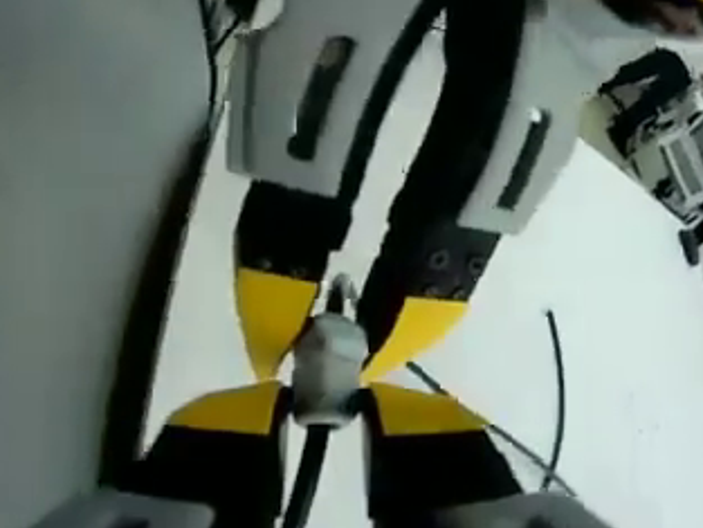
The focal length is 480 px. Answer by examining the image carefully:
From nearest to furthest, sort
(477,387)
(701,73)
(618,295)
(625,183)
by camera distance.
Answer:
(477,387), (618,295), (625,183), (701,73)

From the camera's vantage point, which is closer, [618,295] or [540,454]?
[540,454]

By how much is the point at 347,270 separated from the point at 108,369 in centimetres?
18.7

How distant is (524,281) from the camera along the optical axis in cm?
48.4

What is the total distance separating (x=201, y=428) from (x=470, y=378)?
334 mm

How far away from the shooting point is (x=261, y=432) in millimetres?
90

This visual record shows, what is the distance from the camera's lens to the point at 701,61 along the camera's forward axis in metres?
2.479

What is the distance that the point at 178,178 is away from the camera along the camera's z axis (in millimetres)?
316

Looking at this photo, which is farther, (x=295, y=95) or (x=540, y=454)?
(x=540, y=454)

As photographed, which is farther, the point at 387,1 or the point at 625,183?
the point at 625,183

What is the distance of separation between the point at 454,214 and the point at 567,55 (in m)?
0.044

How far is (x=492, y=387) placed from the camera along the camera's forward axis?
40.0cm

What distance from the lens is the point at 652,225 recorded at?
0.819 metres

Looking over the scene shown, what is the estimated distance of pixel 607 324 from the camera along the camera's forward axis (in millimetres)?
557

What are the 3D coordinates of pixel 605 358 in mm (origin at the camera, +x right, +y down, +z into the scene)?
(313, 129, 524)

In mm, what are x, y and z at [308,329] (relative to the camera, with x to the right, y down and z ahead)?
(-11, 17, 122)

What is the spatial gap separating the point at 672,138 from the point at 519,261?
8.942ft

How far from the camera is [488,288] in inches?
17.51

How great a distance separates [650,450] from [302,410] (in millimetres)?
618

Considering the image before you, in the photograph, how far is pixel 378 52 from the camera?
77 millimetres

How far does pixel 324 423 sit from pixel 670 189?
11.026 feet

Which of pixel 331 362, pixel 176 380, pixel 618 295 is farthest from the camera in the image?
pixel 618 295

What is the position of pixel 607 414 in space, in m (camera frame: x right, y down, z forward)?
(0.300, 0.190, 0.485)
